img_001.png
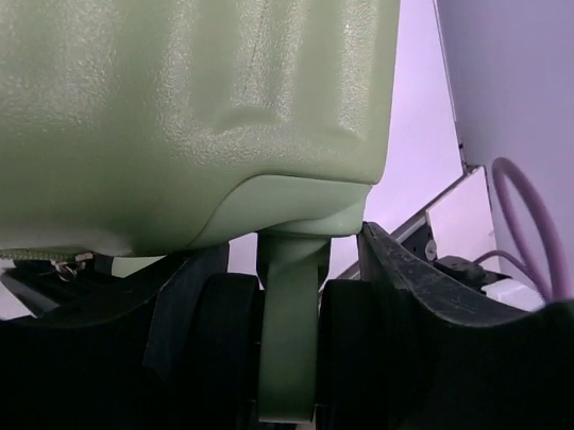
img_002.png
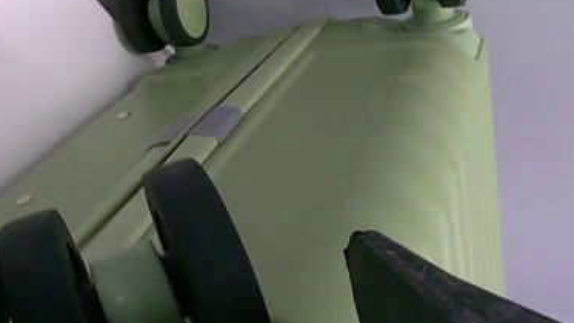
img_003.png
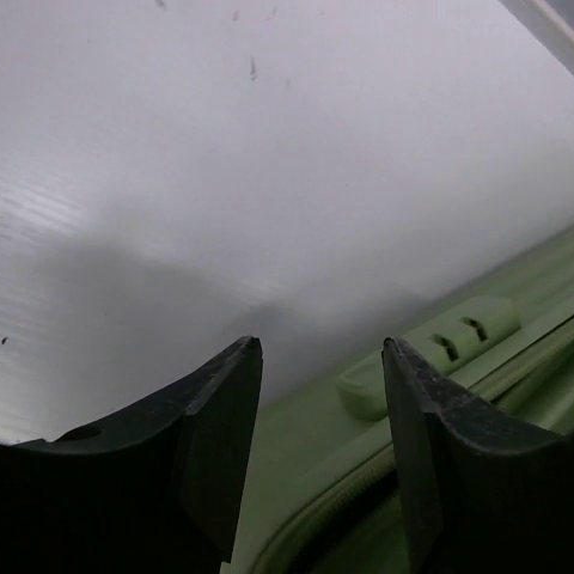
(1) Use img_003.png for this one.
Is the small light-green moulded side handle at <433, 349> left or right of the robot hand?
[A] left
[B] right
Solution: B
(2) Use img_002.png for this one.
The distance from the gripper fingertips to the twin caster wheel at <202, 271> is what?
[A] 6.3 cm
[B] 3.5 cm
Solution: B
